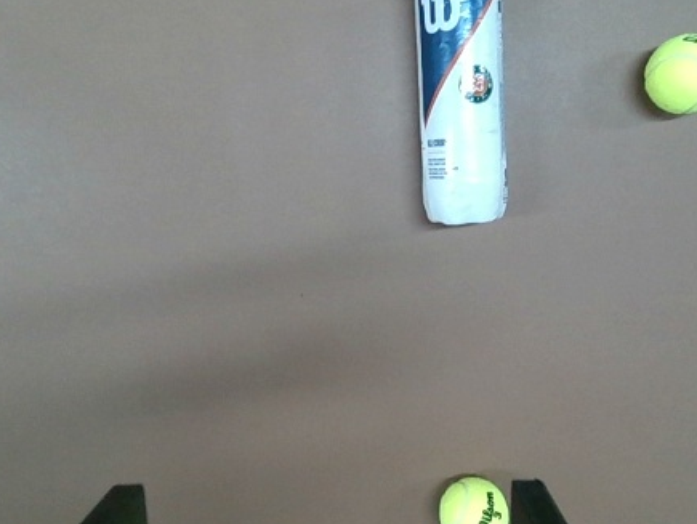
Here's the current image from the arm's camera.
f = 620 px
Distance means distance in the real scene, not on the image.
What distance is there between the point at x=479, y=282 and the point at x=277, y=178? ~8.7 inches.
What depth would a depth sensor at the camera report for the point at x=592, y=443? ~24.6 inches.
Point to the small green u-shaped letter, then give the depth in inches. No small green u-shaped letter in view.
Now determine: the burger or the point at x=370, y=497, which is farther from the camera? Burger not found.
